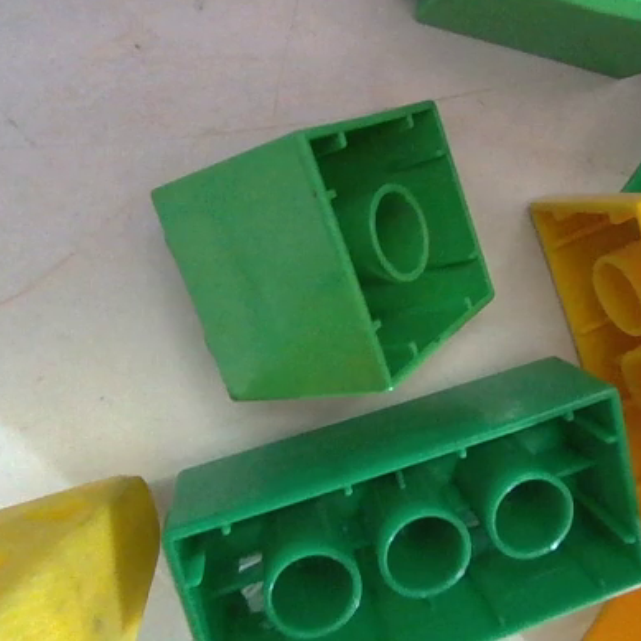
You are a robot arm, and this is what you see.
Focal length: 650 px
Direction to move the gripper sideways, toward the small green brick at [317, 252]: left.
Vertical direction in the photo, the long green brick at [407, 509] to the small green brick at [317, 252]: up.
